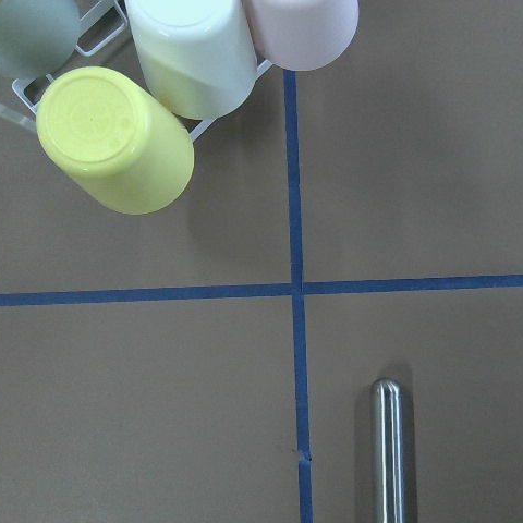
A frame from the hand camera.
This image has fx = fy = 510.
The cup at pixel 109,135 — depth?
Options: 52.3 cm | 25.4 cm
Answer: 25.4 cm
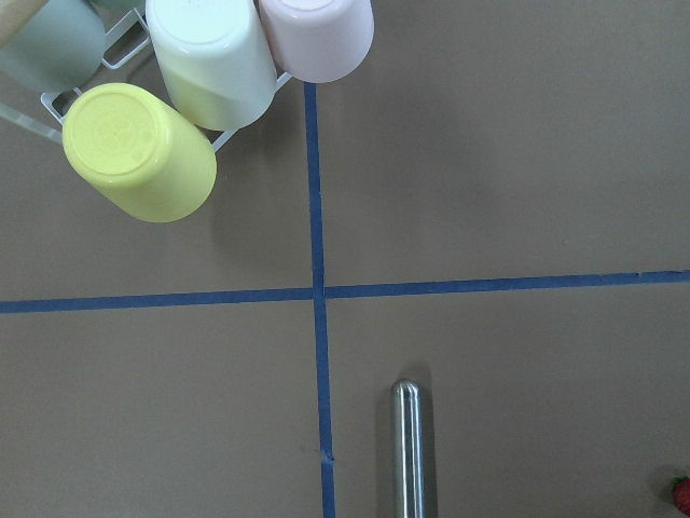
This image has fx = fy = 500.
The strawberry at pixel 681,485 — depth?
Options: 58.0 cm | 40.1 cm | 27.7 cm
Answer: 40.1 cm
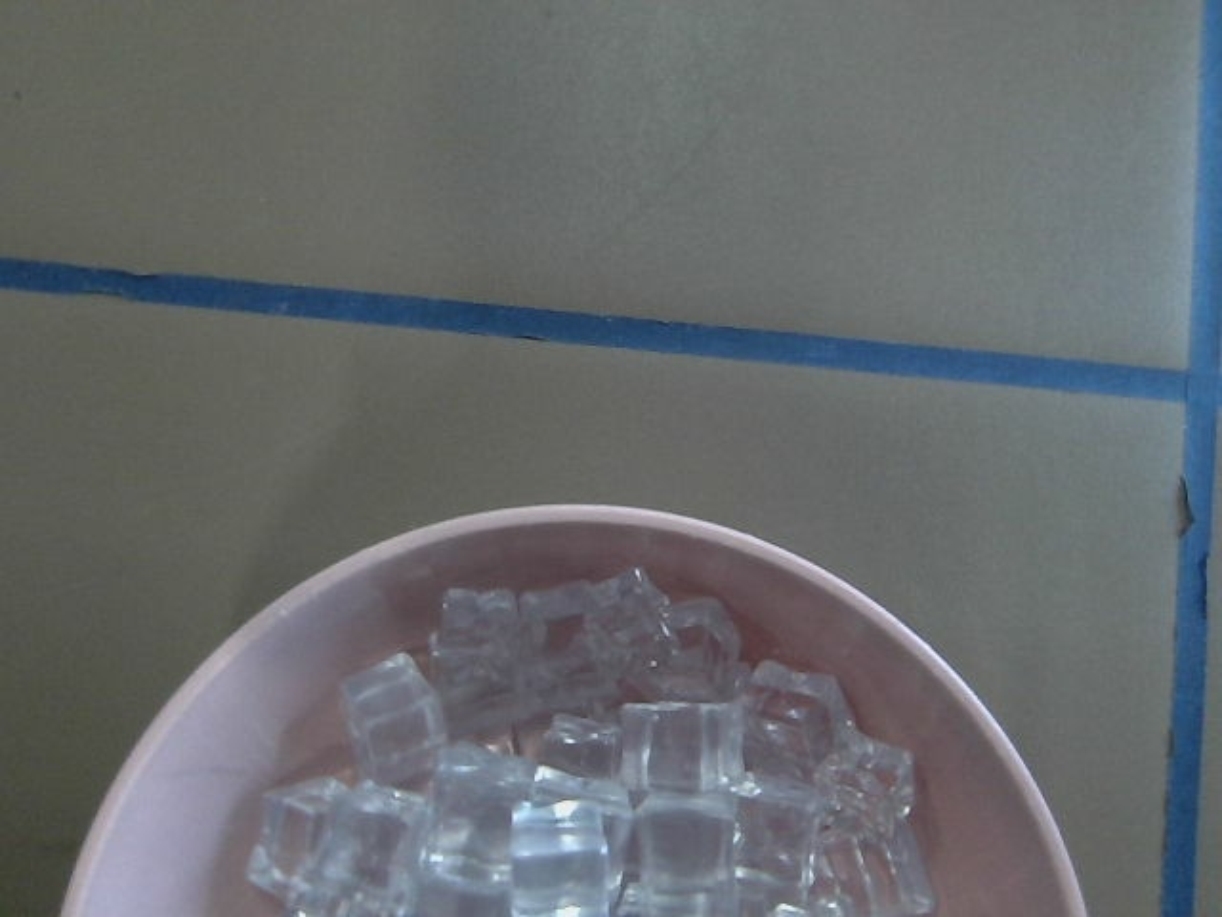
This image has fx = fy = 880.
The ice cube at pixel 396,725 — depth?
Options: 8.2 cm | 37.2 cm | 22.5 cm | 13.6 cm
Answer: 22.5 cm
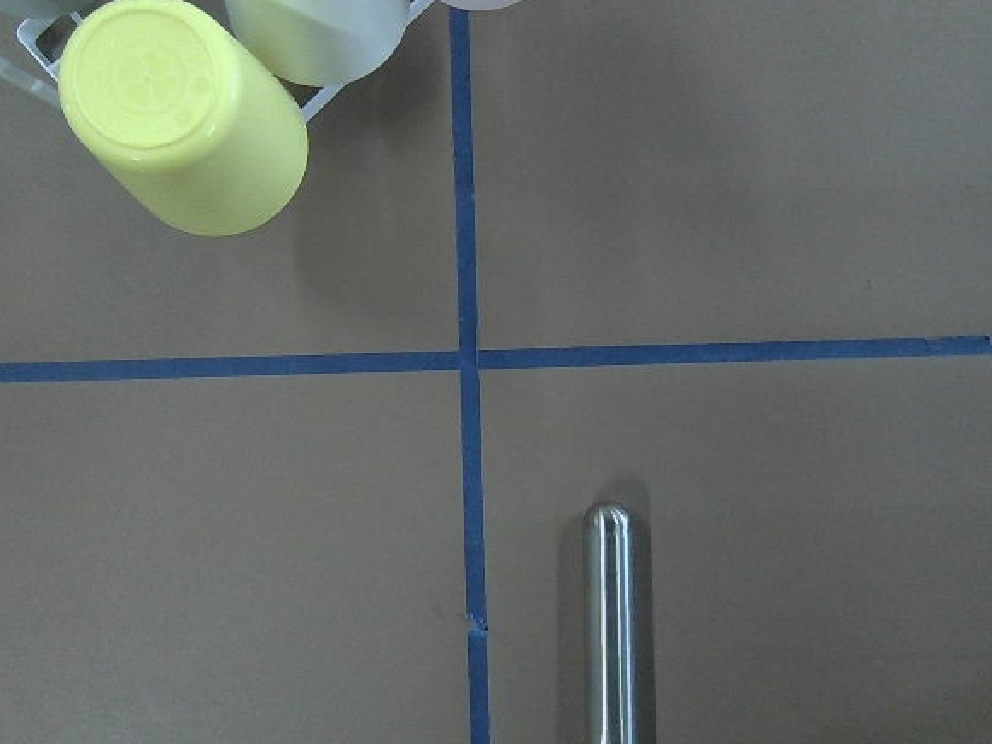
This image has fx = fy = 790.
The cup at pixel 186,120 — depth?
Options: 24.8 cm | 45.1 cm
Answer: 24.8 cm
